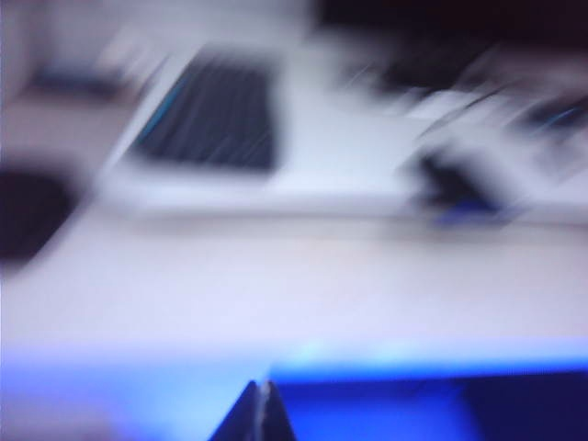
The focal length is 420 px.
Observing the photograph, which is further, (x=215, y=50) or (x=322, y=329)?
(x=215, y=50)

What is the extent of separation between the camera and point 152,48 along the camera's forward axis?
0.74m

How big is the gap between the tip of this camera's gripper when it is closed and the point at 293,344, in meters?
0.24

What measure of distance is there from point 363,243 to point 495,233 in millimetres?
172

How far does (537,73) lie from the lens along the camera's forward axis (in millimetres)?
854

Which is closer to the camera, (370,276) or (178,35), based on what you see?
(370,276)

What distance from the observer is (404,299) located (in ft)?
1.27

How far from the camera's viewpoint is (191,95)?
551 millimetres

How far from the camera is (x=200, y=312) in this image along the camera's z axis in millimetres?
341

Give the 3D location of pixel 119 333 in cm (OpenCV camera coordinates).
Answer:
(-13.6, 8.4, 31.4)

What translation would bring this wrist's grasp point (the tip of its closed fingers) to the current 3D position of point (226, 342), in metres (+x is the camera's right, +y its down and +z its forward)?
(-0.048, 0.054, 0.225)

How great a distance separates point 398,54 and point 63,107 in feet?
1.94

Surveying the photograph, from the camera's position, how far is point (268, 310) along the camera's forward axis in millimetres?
353

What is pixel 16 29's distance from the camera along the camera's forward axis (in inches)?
25.20

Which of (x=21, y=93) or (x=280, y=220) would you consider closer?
(x=280, y=220)

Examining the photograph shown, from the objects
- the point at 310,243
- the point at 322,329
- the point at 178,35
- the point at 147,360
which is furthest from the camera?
the point at 178,35

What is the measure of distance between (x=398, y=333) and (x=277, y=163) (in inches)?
8.27

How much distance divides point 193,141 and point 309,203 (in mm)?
134

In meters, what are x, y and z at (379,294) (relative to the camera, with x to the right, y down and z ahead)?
(0.073, 0.068, 0.388)

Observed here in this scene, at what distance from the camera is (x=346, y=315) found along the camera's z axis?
360 millimetres

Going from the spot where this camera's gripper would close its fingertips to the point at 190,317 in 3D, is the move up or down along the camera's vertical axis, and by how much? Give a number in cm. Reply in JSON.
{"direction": "down", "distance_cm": 3.9}

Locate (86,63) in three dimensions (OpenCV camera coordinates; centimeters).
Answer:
(-36.7, -27.0, 71.6)

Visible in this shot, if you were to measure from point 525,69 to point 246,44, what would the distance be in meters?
0.56

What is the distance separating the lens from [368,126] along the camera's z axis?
23.59 inches

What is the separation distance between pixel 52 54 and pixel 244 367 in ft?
2.27

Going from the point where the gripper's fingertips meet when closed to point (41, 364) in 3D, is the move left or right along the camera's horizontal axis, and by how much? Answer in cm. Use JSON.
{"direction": "left", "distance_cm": 17.4}

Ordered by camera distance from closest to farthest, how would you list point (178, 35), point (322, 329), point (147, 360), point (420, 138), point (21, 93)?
point (147, 360) → point (322, 329) → point (420, 138) → point (21, 93) → point (178, 35)
